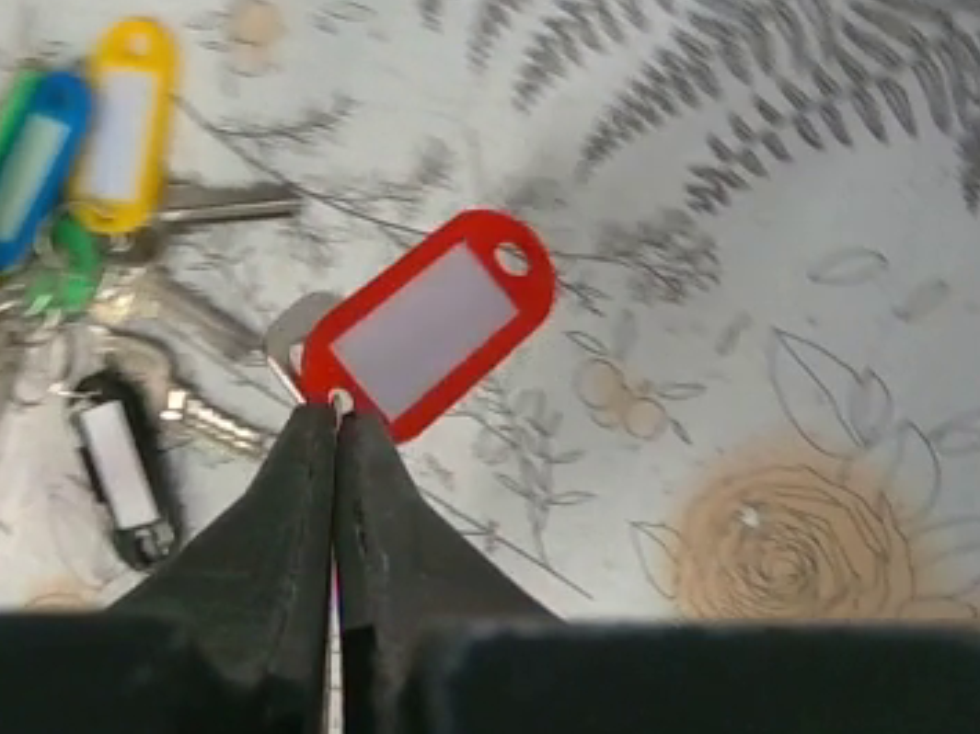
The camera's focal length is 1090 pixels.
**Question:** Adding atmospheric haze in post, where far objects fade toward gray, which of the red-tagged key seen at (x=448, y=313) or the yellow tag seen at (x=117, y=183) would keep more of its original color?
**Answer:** the red-tagged key

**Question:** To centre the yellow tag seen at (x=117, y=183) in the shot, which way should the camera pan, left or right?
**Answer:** left

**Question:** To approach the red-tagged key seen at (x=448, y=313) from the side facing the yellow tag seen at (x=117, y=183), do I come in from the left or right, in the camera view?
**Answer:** left

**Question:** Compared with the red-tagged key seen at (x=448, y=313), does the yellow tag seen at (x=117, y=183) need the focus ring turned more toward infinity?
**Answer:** yes

